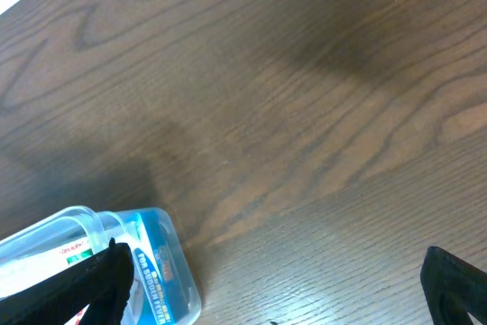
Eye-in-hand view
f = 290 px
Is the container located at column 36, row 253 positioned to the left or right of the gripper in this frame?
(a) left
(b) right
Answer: (a) left
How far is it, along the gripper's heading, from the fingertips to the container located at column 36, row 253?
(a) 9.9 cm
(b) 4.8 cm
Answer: (a) 9.9 cm
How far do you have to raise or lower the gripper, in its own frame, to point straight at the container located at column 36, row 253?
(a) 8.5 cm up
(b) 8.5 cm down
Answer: (b) 8.5 cm down
